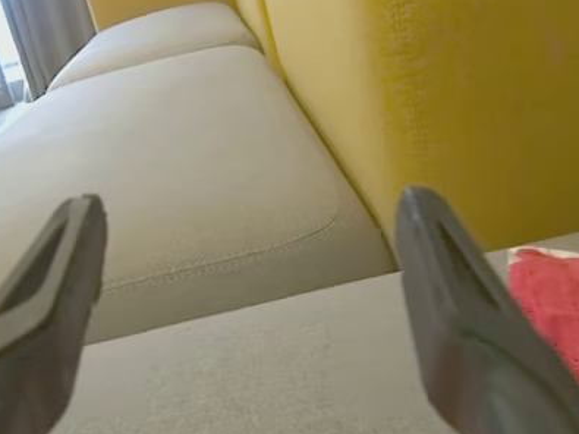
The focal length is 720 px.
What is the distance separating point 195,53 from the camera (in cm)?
154.1

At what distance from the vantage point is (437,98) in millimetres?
557

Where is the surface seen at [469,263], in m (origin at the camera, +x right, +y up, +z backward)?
(0.022, -0.005, -0.090)

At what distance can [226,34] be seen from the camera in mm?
1868

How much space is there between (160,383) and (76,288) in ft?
1.026

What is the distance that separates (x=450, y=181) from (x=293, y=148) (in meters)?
0.279

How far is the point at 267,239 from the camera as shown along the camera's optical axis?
25.65 inches

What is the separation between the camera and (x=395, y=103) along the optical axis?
1.908 feet

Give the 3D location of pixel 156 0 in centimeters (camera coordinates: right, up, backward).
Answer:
(-53.9, 87.3, -282.8)

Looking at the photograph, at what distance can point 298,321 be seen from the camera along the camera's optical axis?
431mm

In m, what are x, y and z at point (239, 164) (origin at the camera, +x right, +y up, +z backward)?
(-0.055, 0.057, -0.785)

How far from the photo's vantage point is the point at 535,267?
0.326 meters

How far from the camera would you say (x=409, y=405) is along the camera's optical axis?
331 millimetres

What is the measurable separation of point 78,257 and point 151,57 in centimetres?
173.6

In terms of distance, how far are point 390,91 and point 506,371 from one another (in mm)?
519

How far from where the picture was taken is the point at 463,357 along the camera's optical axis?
3.17 inches

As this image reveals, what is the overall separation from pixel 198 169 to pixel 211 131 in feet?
0.475
